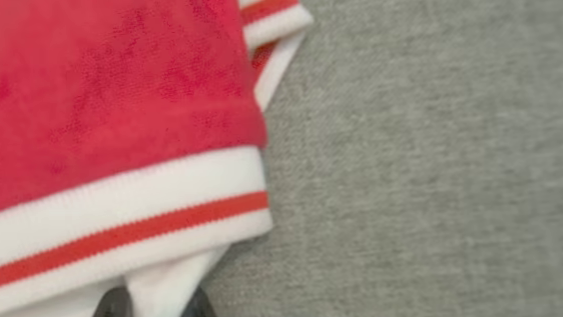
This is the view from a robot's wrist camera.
Tell me the distance between the spot at (336, 305) and the spot at (448, 51).
[A] 56 millimeters [B] 120 millimeters [C] 257 millimeters [D] 26 millimeters
A

What's the camera's distance to the spot at (289, 146)?
[A] 64 millimeters [B] 103 millimeters
B

Kindly provide the distance between the spot at (425, 20) and the spot at (122, 314).
[A] 85 millimeters [B] 43 millimeters
A

Estimate how far the spot at (289, 146) lies from the spot at (337, 278) in the physical scene.
[A] 27 millimeters [B] 93 millimeters [C] 50 millimeters
A

Who's closer to the camera, the spot at (425, 20) or the spot at (337, 278)?
[A] the spot at (337, 278) [B] the spot at (425, 20)
A

Please tell me the depth of the spot at (336, 305) as seen from the camera.
[A] 93 millimeters [B] 62 millimeters
A

please estimate depth for the spot at (122, 314)
[A] 79 millimeters [B] 49 millimeters
A

How far is the spot at (448, 51) from me, looking through this camera?
[A] 114 millimeters [B] 57 millimeters [C] 29 millimeters [D] 225 millimeters
A

